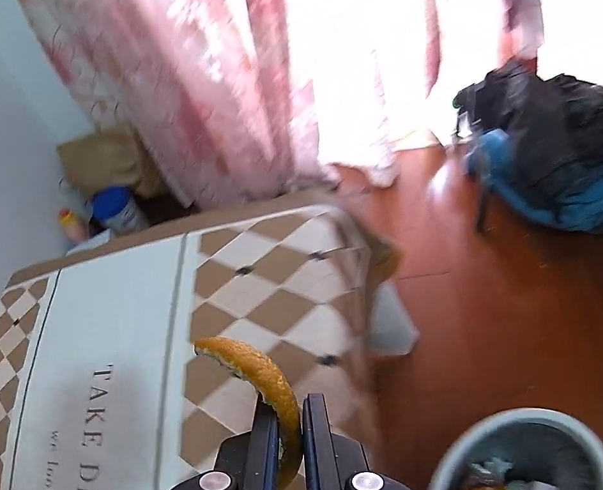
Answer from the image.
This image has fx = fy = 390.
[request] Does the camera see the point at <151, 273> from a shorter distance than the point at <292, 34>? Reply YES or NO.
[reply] YES
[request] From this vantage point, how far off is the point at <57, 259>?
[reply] 0.541 meters
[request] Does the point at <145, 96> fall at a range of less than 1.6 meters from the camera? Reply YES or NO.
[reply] YES
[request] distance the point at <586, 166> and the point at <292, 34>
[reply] 0.706 meters
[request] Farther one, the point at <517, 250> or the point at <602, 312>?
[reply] the point at <517, 250>
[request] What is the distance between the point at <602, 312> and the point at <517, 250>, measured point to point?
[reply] 0.264 meters
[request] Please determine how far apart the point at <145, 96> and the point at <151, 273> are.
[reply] 0.500 meters
